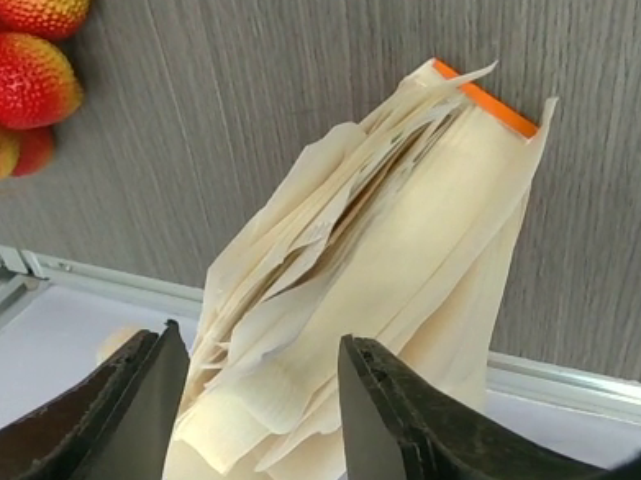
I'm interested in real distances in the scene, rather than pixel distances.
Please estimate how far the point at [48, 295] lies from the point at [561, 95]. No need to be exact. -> 402 millimeters
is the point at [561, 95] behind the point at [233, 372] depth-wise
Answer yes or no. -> Yes
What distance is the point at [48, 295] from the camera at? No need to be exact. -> 483 millimeters
